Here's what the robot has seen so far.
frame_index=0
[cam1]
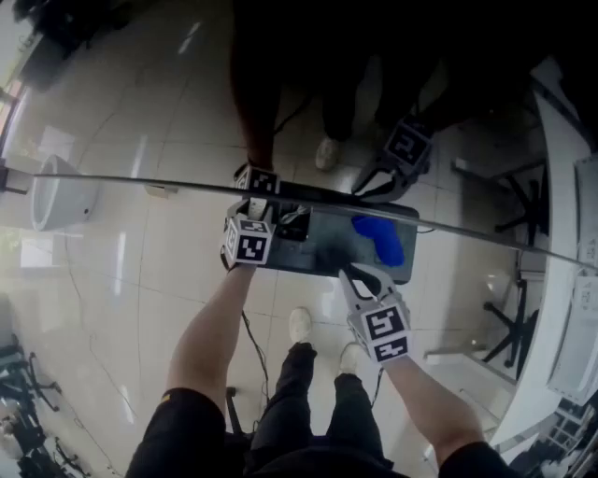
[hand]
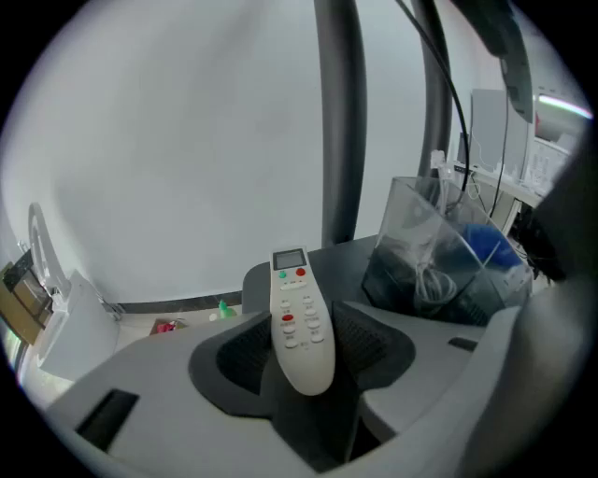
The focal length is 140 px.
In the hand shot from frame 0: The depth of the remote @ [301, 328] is 8.2 centimeters.
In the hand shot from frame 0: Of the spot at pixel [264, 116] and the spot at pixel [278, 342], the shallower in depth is the spot at pixel [278, 342].
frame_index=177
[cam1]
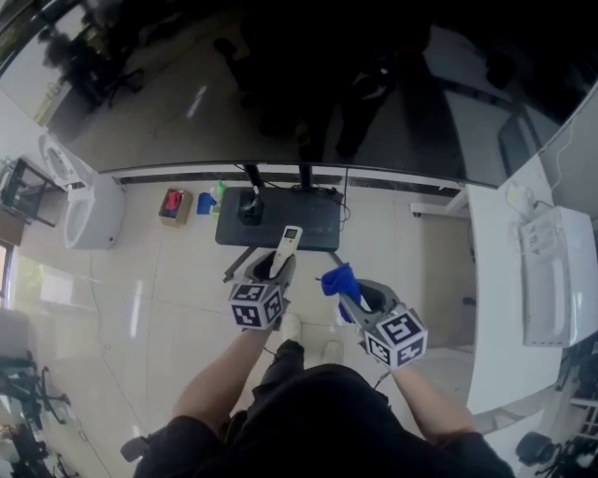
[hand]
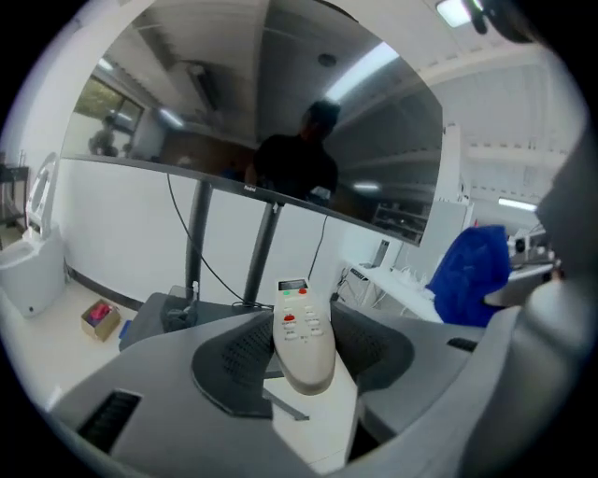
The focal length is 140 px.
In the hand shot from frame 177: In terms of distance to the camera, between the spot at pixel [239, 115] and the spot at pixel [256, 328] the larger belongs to the spot at pixel [239, 115].
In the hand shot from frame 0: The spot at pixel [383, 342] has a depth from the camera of 4.6 centimeters.
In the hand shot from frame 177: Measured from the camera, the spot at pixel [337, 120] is 25.1 centimeters away.
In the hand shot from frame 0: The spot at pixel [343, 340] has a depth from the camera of 7.5 centimeters.
